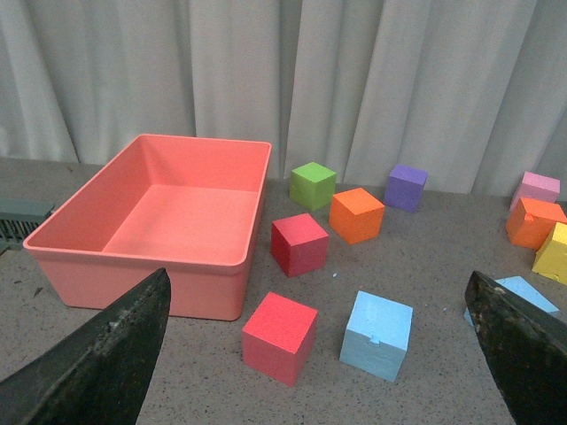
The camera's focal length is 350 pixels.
**Question:** find the forward offset of the block at [278, 334] from the fingertips along the gripper's pointing direction
(Unit: centimetres) Number only.
**Answer:** 16.4

**Question:** In gripper terms, how much left/right and up/down until the tool tip points at the block at [278, 334] in centimetres?
**Answer:** left by 1.4, then down by 20.6

